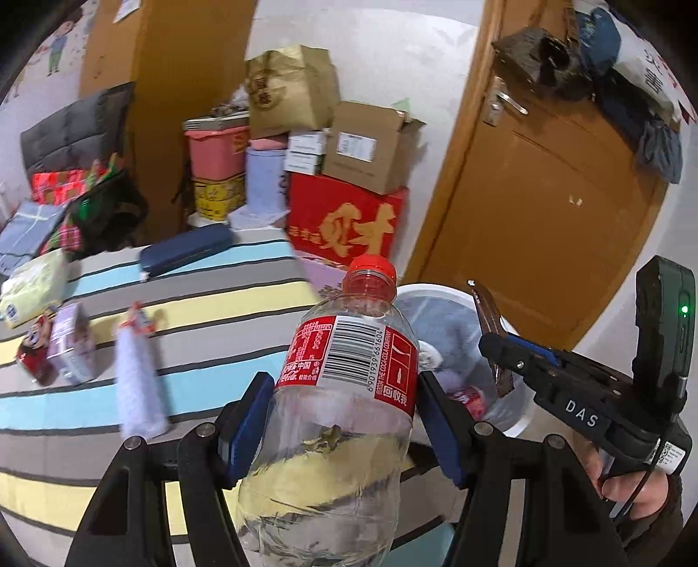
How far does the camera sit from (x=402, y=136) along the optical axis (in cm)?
62.9

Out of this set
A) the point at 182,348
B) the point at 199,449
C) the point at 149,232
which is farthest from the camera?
the point at 149,232

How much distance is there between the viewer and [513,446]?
0.065m

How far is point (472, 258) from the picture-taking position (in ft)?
2.941

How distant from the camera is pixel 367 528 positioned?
62mm

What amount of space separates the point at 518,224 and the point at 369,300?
895 mm

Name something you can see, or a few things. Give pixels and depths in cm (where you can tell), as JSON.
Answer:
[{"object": "small carton", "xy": [72, 345]}, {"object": "sachet", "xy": [489, 310], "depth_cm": 18.0}, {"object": "striped bedspread", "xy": [210, 305], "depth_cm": 27.4}, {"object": "blue case", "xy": [183, 253], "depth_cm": 30.7}, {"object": "bin", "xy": [519, 419], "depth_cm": 22.2}, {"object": "wooden door", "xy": [545, 196], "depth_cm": 64.6}]

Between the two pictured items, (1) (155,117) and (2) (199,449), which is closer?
(2) (199,449)

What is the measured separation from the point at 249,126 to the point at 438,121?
25.57 inches

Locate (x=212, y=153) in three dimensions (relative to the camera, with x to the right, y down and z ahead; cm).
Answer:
(-46.7, -53.5, 74.2)

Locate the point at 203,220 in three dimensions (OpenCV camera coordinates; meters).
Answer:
(-0.572, -0.346, 0.928)

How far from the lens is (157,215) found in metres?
0.803

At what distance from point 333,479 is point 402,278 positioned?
1.045m

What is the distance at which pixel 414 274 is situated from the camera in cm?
103.6

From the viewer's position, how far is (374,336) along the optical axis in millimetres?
105

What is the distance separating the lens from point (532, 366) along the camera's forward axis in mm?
126

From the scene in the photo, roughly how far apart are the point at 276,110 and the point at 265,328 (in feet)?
2.403
